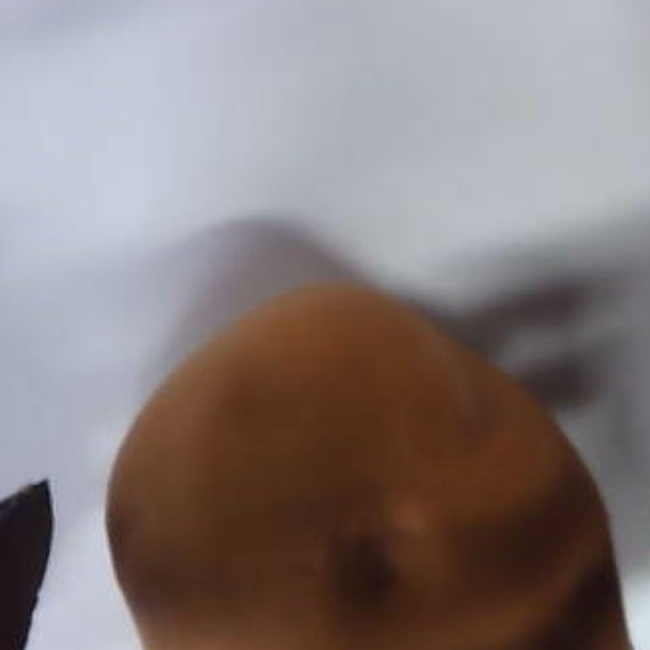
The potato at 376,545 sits 1.3 inches from the gripper's fingertips.
